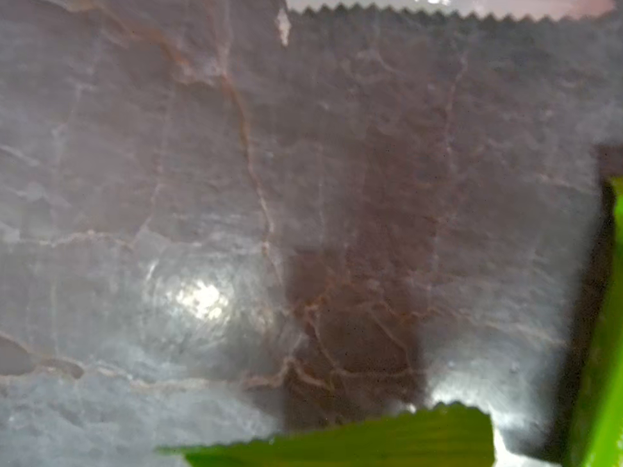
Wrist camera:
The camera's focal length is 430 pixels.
### Work out how far point 181,241 is from the camera's viewpoint. (in centimetres)
Approximately 10.2 cm.

### What's the distance to point 428,190 from the camera position (centimetres)?
9.1 cm or so.

### Estimate depth: point 79,287. (in centimetres)
Looks like 10.9 cm.

